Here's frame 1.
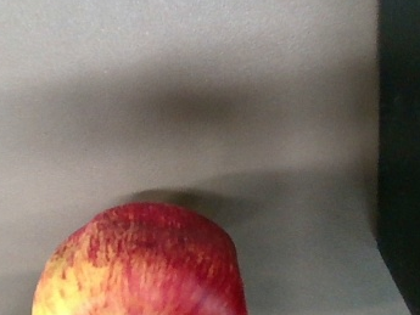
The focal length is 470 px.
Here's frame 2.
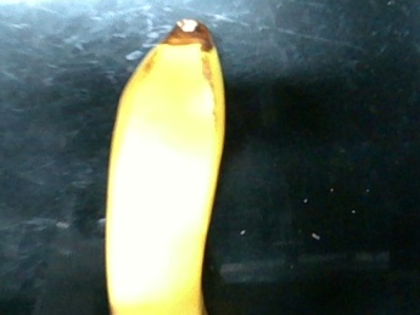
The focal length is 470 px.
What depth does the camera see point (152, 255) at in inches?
5.8 in
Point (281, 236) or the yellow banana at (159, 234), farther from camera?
Point (281, 236)
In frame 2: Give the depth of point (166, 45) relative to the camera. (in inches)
5.6 in
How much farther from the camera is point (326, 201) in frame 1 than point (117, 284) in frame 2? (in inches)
1.6 in
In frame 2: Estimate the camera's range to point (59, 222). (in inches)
7.2 in
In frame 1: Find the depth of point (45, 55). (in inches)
6.6 in
